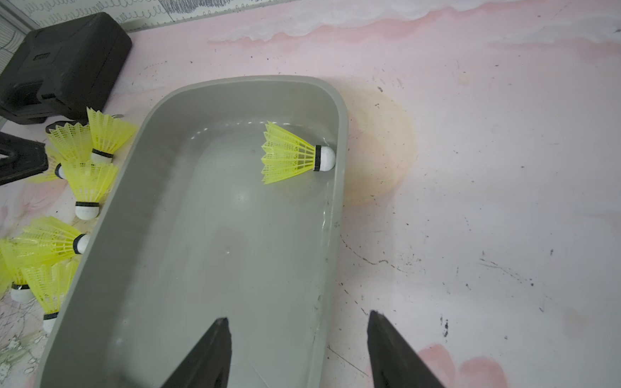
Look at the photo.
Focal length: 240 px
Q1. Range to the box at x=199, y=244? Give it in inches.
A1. 10.9 inches

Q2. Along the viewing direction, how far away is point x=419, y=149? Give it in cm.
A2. 26.1 centimeters

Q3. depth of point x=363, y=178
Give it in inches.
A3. 10.3 inches

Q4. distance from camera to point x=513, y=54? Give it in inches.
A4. 10.9 inches

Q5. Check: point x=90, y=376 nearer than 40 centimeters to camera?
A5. Yes

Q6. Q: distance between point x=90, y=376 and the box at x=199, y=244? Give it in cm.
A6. 15.6 centimeters

